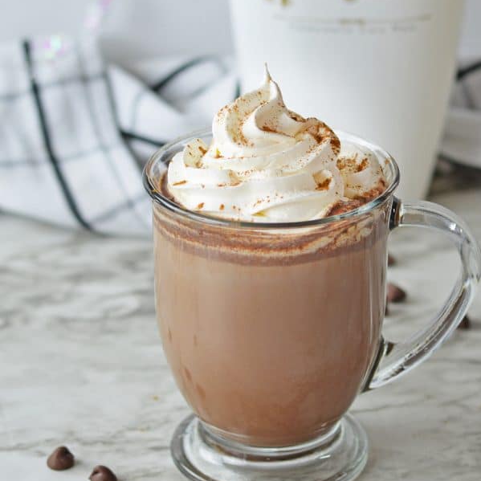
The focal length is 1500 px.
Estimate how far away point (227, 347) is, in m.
0.529
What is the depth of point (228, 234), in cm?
51.0
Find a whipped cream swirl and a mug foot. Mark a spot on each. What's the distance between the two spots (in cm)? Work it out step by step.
Whipped cream swirl: at (269, 165), depth ≈ 52.5 cm
Mug foot: at (270, 462), depth ≈ 56.1 cm
Gap in the image plane ≈ 11.0 cm
Depth gap = 56.1 - 52.5 = 3.6 cm
Straight-line distance = √(gap in the image plane² + depth gap²) = √(11.0² + 3.6²) = 11.6 cm
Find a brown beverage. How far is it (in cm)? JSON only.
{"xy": [281, 295], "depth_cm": 51.6}
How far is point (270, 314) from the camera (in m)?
0.519
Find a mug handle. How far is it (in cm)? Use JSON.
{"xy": [454, 302], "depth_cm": 56.2}
